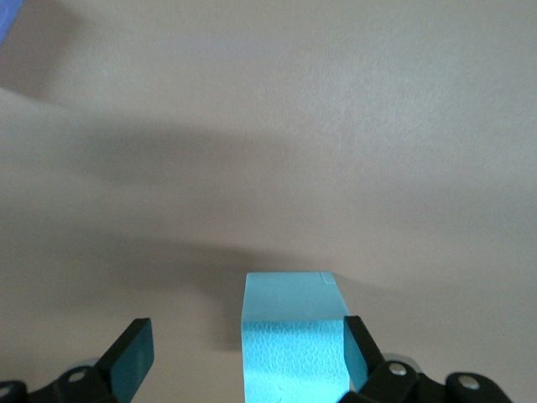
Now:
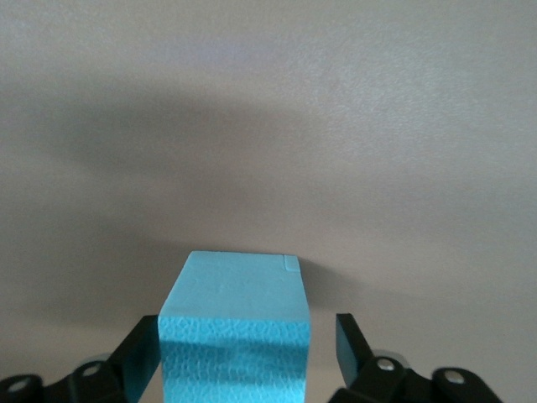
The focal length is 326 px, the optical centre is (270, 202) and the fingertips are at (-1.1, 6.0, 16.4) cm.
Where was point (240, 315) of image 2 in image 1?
[299, 319]
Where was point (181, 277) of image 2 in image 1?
[247, 293]
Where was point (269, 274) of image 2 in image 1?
[313, 287]
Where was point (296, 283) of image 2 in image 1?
[335, 293]
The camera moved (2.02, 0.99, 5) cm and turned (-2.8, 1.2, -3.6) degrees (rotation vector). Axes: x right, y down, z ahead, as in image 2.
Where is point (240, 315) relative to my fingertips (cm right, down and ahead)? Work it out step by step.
In image 1: (299, 319)
Lens distortion: small
Without the rotation = (299, 319) rotated by (2.8, -1.2, 3.6) degrees = (285, 303)
Shift in x = 285 − 240 = 45 px
Pixels from centre = 285 − 270 = 15 px
Depth = (focal length × move right − pixels from centre × move ahead) / shift = (326 × 2.02 − 15 × 5) / 45 = (658.52 − 75) / 45 = 583.52 / 45 = 13.0 cm
Right of the camera = (x − centre x) × depth / focal length = (240 − 270) × 13.0 / 326 = -1.2 cm
Down from the camera = (y − centre y) × depth / focal length = (315 − 202) × 13.0 / 326 = 4.5 cm
Offset = (right, down, depth) − fingertips = (-1.2, 4.5, 13.0) − (-1.1, 6.0, 16.4) = (-0.1, -1.5, -3.4) cm
Between the fingers? no
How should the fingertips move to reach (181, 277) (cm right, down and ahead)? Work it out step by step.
In image 1: (247, 293)
Lens distortion: small
Without the rotation = (247, 293) rotated by (2.8, -1.2, 3.6) degrees = (235, 274)
Shift in x = 235 − 181 = 54 px
Pixels from centre = 235 − 270 = -35 px
Depth = (focal length × move right − pixels from centre × move ahead) / shift = (326 × 2.02 − (-35) × 5) / 54 = (658.52 − (-175)) / 54 = 833.52 / 54 = 15.4 cm
Right of the camera = (x − centre x) × depth / focal length = (181 − 270) × 15.4 / 326 = -4.2 cm
Down from the camera = (y − centre y) × depth / focal length = (277 − 202) × 15.4 / 326 = 3.5 cm
Offset = (right, down, depth) − fingertips = (-4.2, 3.5, 15.4) − (-1.1, 6.0, 16.4) = (-3.1, -2.5, -1.0) cm
Between the fingers? no
